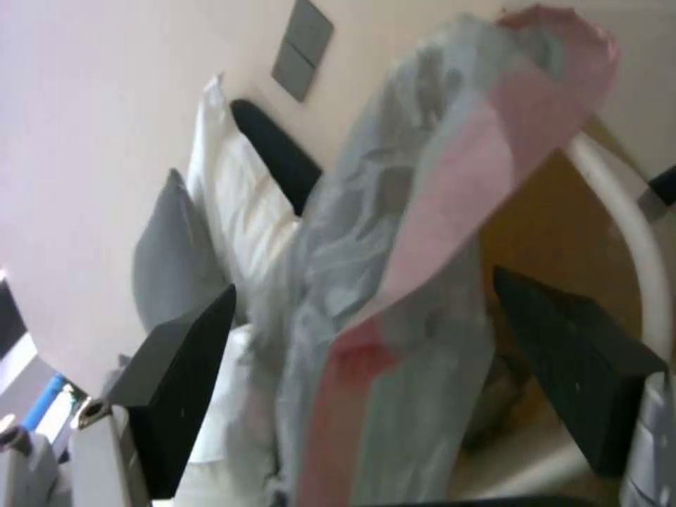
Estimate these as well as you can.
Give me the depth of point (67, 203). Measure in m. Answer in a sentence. I'd say 1.52 m.
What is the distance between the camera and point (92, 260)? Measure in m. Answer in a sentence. It's about 1.72 m away.
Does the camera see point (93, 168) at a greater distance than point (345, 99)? yes
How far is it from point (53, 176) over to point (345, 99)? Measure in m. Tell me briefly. Approximately 1.38 m.
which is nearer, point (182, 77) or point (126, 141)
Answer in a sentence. I'd say point (182, 77).
